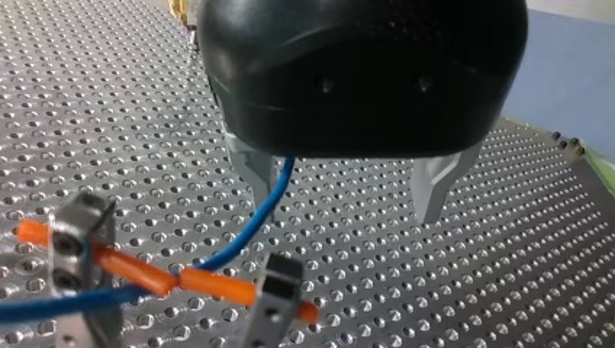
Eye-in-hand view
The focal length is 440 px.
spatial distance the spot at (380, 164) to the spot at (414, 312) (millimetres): 186
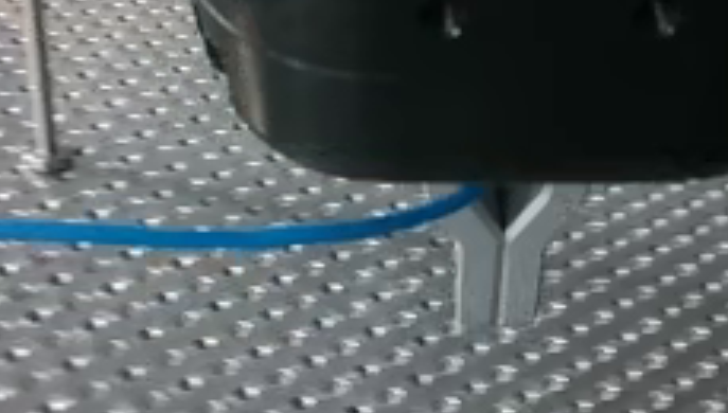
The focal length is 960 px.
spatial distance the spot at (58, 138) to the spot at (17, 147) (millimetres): 18
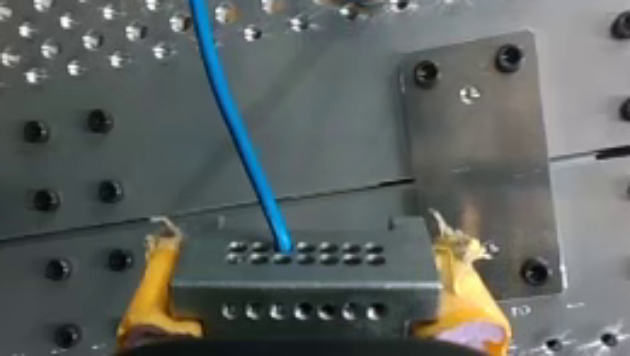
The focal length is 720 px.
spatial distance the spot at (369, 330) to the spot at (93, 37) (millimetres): 247
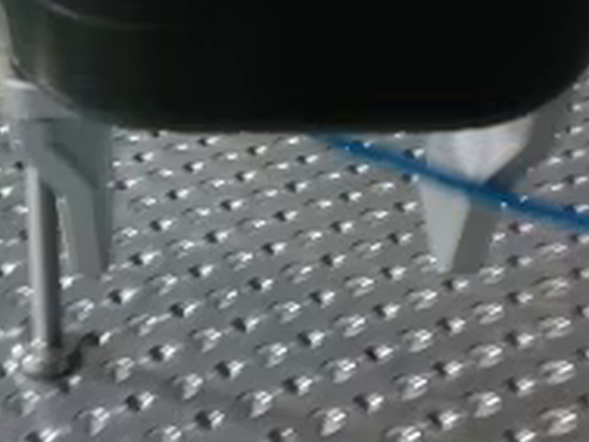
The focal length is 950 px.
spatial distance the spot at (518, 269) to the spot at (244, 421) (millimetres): 119
